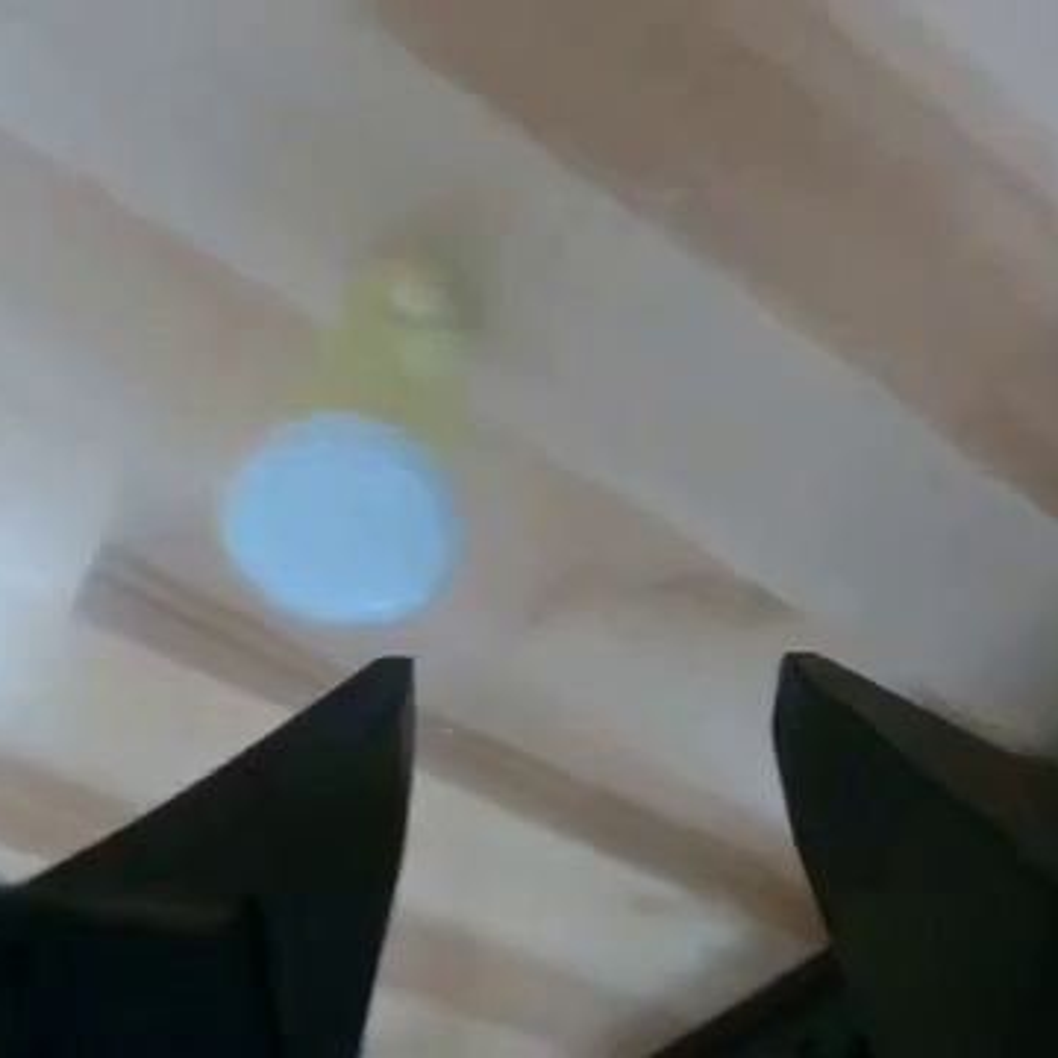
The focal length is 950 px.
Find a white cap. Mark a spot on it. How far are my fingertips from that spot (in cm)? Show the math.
Where the fingertips would meet: at (598, 696), depth ≈ 10.9 cm
White cap: at (339, 518), depth ≈ 10.8 cm
Forward = object depth − fingertip depth = 10.8 − 10.9 = -0.1 cm
Right of the fingertips ≈ -2.9 cm
Down from the fingertips ≈ -2.0 cm
Total distance = √(forward² + right² + down²) = √((-0.1)² + (-2.9)² + (-2.0)²) = 3.5 cm
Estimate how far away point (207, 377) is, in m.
0.166
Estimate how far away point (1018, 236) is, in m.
0.149
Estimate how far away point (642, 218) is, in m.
0.148
